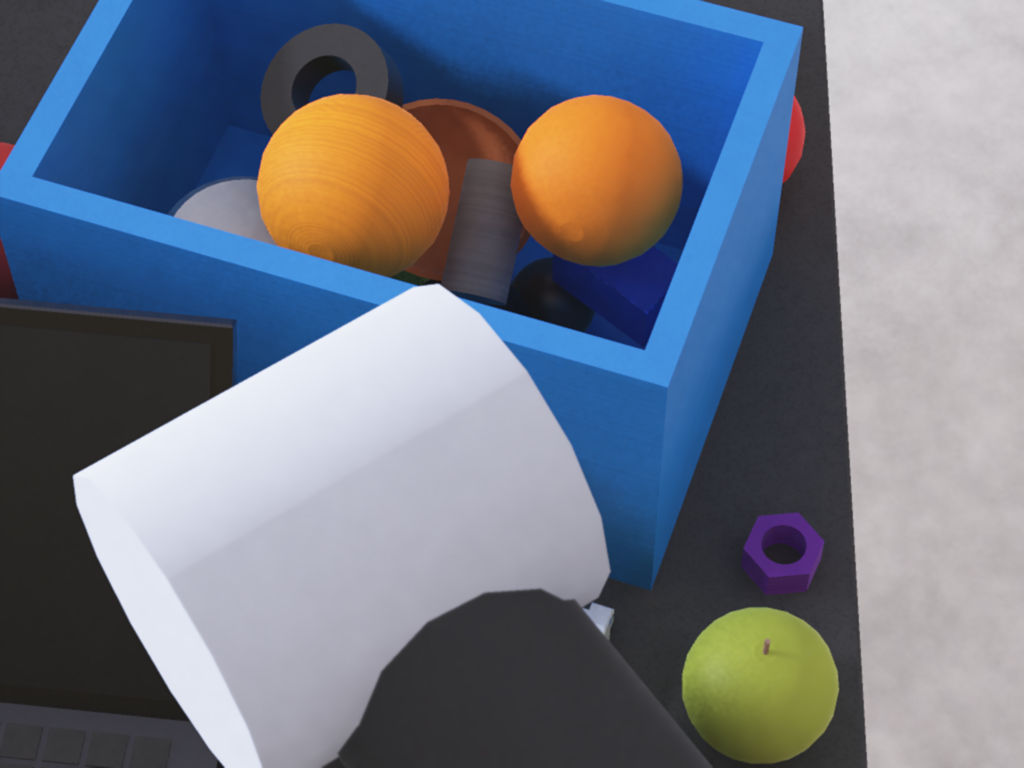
Quick check: how far is the cylinder at [483, 235] from the spot at [112, 338]?
=> about 18.2 cm
Need depth of the cylinder at [483, 235] from the camera.
=> about 112.3 cm
Which has the lower depth value, the spot at [539, 616] or the spot at [713, 294]?
=> the spot at [539, 616]
I want the depth gap: how far behind the spot at [424, 723] is the spot at [413, 280]?
=> about 73.3 cm
Estimate the distance from the camera to the nut at [787, 534].
=> about 115.8 cm
how far the nut at [787, 534] from the spot at [424, 723]
=> about 67.6 cm
Find the depth of the spot at [112, 338].
=> about 103.3 cm
How far are the spot at [713, 294] and the spot at [413, 280] from each other?
=> about 20.9 cm
